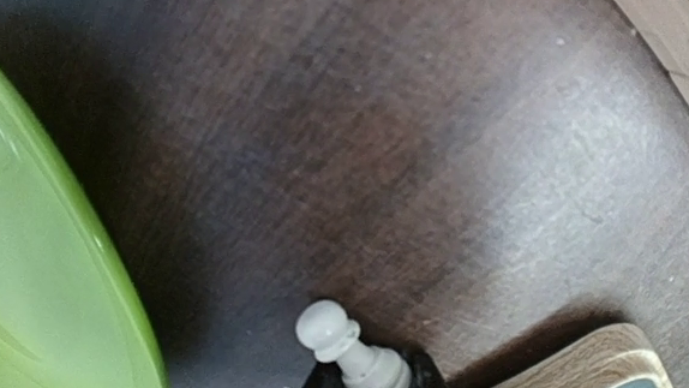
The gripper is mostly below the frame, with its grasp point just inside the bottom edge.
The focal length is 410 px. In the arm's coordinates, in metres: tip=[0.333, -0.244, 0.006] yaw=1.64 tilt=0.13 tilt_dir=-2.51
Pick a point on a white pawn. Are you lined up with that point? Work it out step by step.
White pawn: at (343, 352)
Where the gripper would land: (376, 371)
Gap right in the picture ≈ -0.006 m
Gap up in the picture ≈ 0.014 m
Picture right, in the arm's axes = (cos(yaw), sin(yaw)) = (cos(1.64), sin(1.64)) = (-0.069, 0.998)
Picture up, in the arm's axes = (-sin(yaw), cos(yaw)) = (-0.998, -0.069)
Move = gap right × picture right + gap up × picture up = -0.006 × (-0.069, 0.998) + 0.014 × (-0.998, -0.069) = (-0.014, -0.007) m
Goal = tip + move = (0.333, -0.244) + (-0.014, -0.007) = (0.319, -0.251) m
Distance to move = √((-0.014)² + (-0.007)²) = 0.016 m
Lined up (within 0.02 m)? 0.016 < 0.02, so yes
